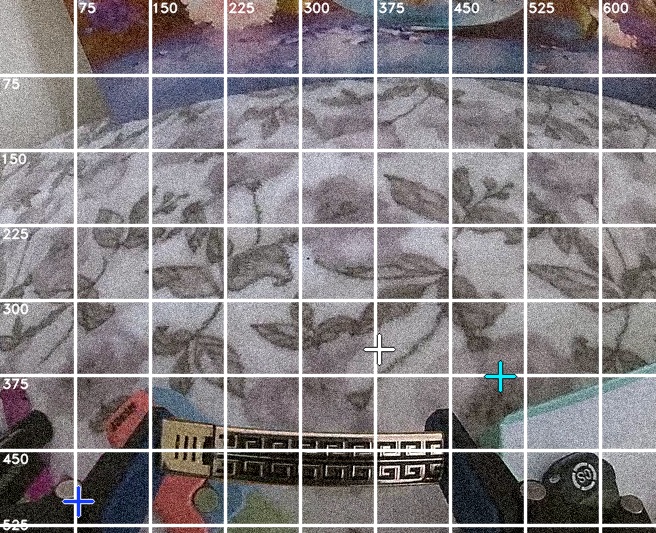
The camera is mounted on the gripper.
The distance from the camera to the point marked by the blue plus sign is 54 mm.
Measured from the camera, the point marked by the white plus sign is 166 mm away.
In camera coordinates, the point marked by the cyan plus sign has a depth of 151 mm.
